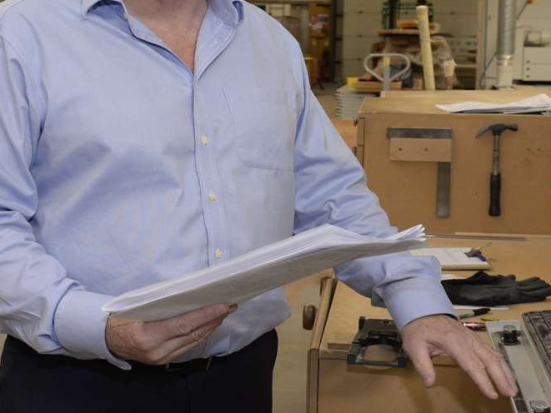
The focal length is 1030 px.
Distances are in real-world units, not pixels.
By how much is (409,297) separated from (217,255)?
32 centimetres

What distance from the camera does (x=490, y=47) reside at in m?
7.20

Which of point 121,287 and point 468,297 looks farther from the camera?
point 468,297

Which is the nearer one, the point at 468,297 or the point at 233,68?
the point at 233,68

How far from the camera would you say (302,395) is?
3.76 m

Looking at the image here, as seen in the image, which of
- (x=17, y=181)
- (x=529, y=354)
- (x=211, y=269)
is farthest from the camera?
(x=529, y=354)

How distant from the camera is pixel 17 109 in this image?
1.36 meters

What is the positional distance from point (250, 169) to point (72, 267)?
0.98 ft

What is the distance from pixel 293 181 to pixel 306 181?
0.07 meters

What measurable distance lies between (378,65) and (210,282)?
5.91 meters

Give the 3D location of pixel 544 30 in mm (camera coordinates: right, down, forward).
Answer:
(1611, -1067, 6289)

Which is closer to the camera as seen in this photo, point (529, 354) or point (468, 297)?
point (529, 354)

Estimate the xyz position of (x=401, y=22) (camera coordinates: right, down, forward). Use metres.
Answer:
(1.30, -1.92, 10.73)

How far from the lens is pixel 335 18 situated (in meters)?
16.8

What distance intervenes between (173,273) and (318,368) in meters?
0.54

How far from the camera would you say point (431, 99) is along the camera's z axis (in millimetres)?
3718

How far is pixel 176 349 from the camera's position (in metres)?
1.29

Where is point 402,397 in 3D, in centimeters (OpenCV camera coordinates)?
(22, 34, 192)

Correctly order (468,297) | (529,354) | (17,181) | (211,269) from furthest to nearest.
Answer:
(468,297), (529,354), (17,181), (211,269)

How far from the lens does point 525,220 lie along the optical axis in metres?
2.99

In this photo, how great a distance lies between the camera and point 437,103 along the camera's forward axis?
3425 millimetres

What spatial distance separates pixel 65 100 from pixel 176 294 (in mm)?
382

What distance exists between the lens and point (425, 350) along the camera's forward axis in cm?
155
